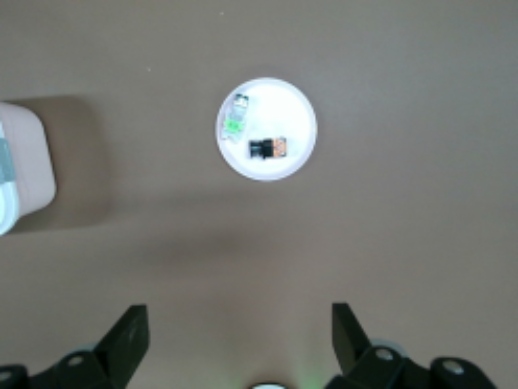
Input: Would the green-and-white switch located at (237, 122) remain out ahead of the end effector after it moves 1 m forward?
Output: Nope
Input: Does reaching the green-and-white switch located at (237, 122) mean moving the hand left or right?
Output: My answer: left.
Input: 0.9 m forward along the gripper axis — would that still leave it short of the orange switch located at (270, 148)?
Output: Nope
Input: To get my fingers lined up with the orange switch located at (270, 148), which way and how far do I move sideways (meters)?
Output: 0.033 m to the right or so.
